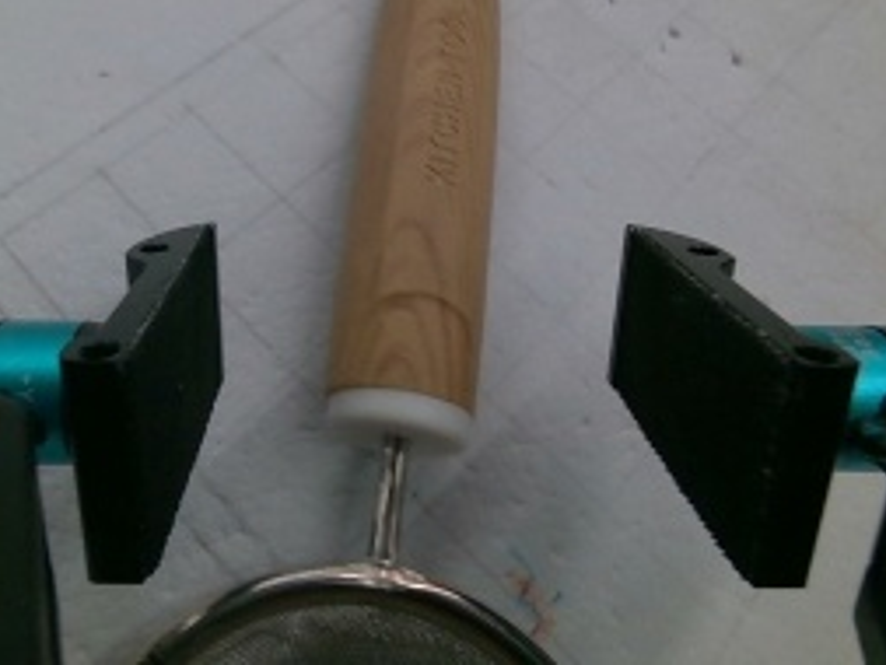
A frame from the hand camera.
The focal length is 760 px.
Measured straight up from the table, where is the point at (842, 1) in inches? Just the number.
0.0
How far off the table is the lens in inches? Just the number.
4.5
